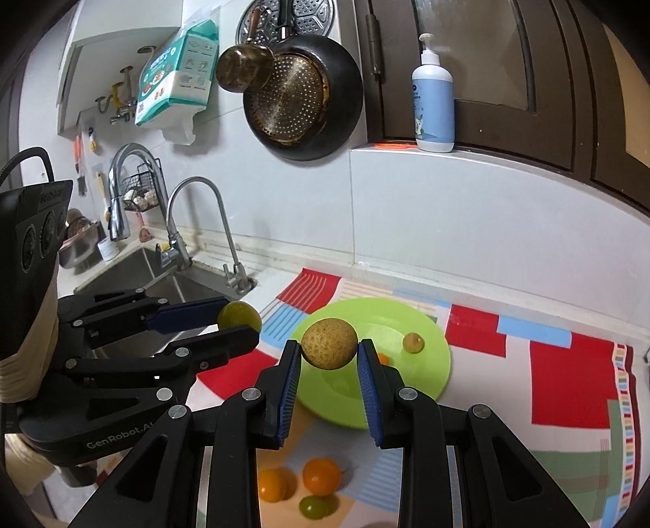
The point at x=328, y=150 and the small olive fruit near x=412, y=342 are 30.3 centimeters apart.
The distance from the sink near x=134, y=267 to the pump bottle near x=432, y=109 is 107.7 centimeters.
As the crow flies, the speckled tan fruit near x=329, y=343 to the plate near x=430, y=365 is 23.2 centimeters.
Relative to the camera, the point at x=328, y=150 sits at a depth of 34.7 centimeters.
The camera depth at the speckled tan fruit near x=329, y=343 is 11.1 centimeters.
From the viewpoint of this photo, the pump bottle near x=432, y=109 is 25.7 centimeters away.
The distance separating the point at x=361, y=92 and the point at x=141, y=295 is roughly 35.7 centimeters.
